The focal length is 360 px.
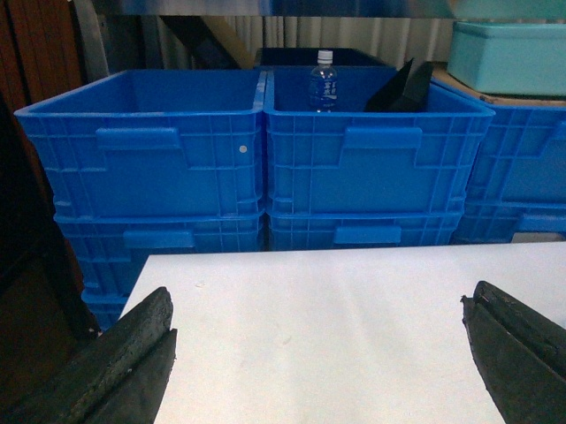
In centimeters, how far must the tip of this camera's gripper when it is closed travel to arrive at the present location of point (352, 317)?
36.1

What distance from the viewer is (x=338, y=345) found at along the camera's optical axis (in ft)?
1.323

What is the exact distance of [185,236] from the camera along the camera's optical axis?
536 mm

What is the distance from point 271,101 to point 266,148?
0.228 feet

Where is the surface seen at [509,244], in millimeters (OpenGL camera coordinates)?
(357, -36, -574)

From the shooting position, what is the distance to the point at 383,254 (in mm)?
550

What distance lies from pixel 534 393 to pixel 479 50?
25.97 inches

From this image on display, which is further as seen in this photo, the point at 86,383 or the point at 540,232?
the point at 540,232

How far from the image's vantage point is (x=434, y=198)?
54.4cm

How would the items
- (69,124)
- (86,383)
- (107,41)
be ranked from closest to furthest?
(86,383) → (69,124) → (107,41)

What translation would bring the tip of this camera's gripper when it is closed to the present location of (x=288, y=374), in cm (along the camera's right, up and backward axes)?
(-0.9, -13.6, -27.1)

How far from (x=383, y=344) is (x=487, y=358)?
0.335 m

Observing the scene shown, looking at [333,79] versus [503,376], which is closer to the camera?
[503,376]

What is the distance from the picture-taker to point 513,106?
511mm

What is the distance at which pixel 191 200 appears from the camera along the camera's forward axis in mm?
518

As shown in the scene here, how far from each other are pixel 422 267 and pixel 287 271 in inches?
7.78

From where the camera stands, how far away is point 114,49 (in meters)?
0.762

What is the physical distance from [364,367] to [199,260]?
0.932 feet

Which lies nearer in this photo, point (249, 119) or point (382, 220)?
point (249, 119)

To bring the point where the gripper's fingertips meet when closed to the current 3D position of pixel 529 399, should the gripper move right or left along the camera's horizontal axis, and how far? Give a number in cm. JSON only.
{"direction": "right", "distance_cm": 4.2}

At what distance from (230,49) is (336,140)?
3.164 feet

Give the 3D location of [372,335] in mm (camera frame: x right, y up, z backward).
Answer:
(97, -133, -417)

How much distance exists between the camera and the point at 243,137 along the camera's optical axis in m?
0.475

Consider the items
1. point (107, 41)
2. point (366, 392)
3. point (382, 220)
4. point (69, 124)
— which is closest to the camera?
point (366, 392)

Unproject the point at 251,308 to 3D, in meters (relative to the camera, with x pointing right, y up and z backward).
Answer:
(-0.048, -0.111, -0.454)

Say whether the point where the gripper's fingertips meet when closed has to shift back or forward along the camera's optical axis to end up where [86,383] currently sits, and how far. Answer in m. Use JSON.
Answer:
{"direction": "back", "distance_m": 0.030}

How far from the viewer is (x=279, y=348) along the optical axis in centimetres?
40.1
